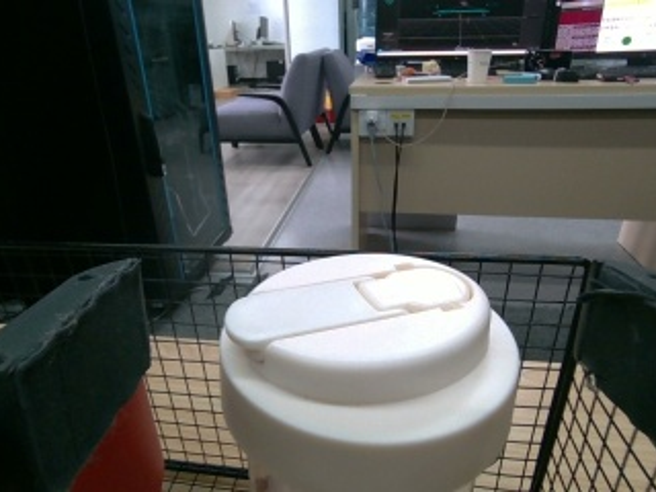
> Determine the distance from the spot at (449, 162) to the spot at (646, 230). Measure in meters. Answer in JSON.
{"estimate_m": 0.99}
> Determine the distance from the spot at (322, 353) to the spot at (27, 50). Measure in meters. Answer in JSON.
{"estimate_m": 1.35}
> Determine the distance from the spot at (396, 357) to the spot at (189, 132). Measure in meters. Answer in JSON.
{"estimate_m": 1.69}
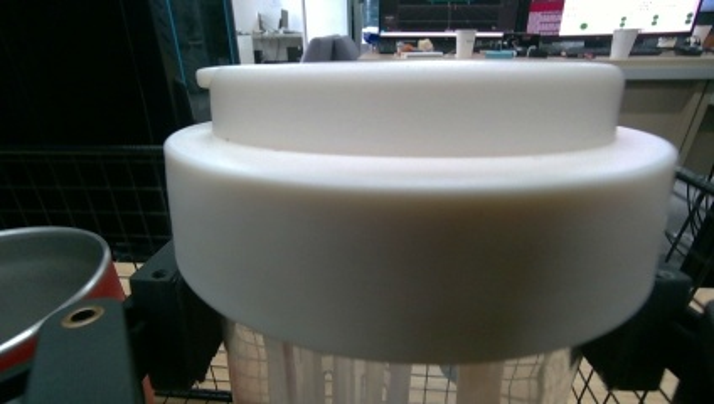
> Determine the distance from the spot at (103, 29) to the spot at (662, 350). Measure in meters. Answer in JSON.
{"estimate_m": 1.32}
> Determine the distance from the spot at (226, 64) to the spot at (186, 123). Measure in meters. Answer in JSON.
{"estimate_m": 0.54}
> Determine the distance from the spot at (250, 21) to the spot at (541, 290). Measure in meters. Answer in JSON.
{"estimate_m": 5.05}
